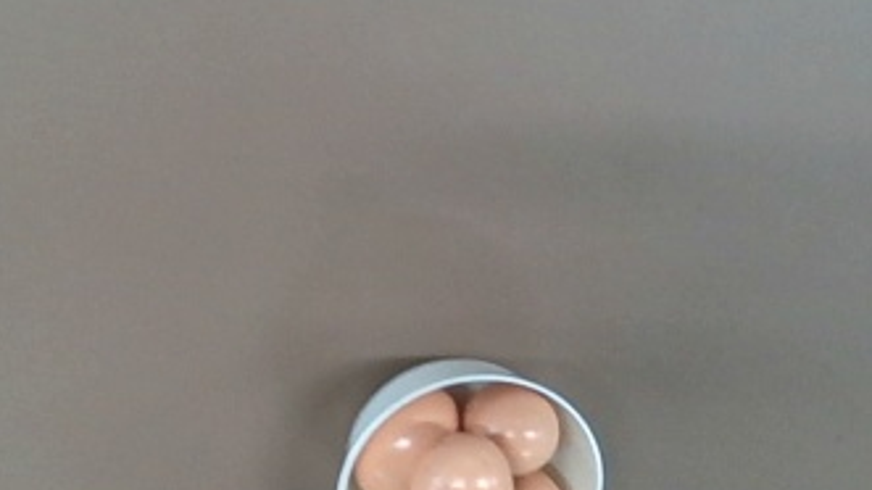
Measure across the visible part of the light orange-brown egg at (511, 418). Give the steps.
True size ≈ 4.1 cm
Endpoints: (480, 391), (551, 454)
Apparent size = sqrt((551 - 480)^2 + (454 - 391)^2) = 95 px
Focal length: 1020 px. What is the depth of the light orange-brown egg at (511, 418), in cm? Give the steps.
Depth = focal length * true size / apparent size = 1020 * 4.1 / 95 = 44.0 cm
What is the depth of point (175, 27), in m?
0.421
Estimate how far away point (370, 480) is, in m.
0.457
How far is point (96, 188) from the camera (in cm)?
44.0
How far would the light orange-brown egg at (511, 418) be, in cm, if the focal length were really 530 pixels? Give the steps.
Depth = focal length * true size / apparent size = 530 * 4.1 / 95 = 22.9 cm
